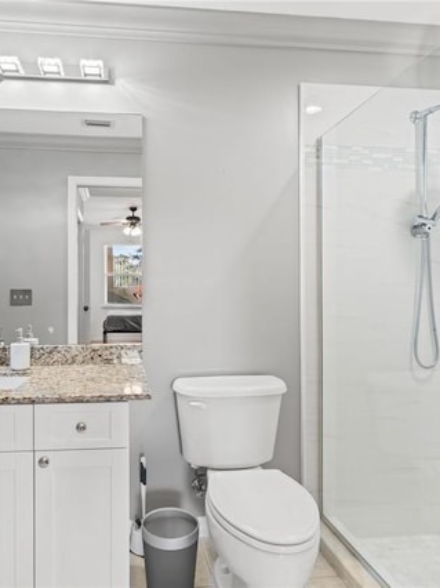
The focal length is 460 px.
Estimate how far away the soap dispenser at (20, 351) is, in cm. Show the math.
Opposite edges: (20, 327), (19, 370)
True size ≈ 17.2 cm
Apparent size = sqrt((20 - 19)^2 + (370 - 327)^2) = 43 px
Distance from the camera = focal length * true size / apparent size = 460 * 17.2 / 43 = 184.0 cm
